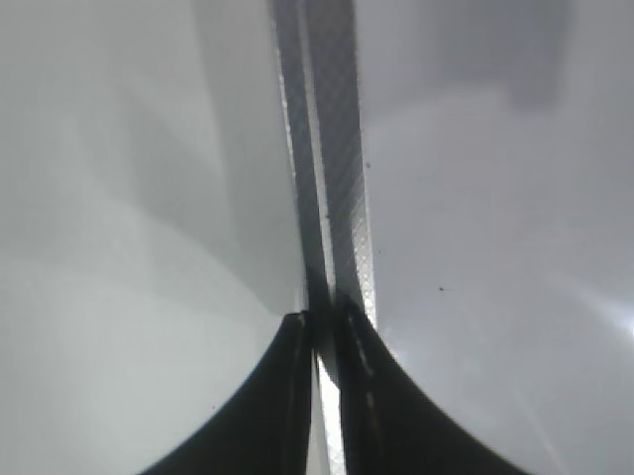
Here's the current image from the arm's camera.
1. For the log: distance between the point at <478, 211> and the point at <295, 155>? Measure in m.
0.052 meters.
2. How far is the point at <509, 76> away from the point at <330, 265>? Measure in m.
0.064 meters.
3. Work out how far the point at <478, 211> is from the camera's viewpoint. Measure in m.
0.130 meters.
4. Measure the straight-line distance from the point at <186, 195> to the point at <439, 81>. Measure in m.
0.069 meters.
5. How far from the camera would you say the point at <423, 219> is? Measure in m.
0.130 meters.
